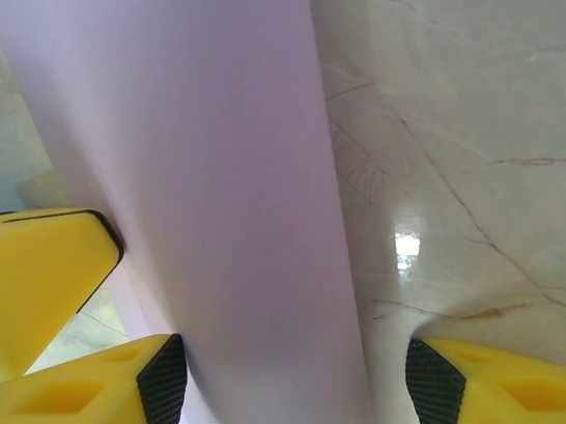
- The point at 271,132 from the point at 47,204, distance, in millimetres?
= 88
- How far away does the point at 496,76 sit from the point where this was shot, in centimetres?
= 6.0
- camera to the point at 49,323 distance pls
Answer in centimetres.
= 9.2
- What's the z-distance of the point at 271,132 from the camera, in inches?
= 3.2
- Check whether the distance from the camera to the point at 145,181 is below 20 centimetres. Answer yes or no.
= Yes
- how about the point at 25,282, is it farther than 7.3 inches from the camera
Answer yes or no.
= No
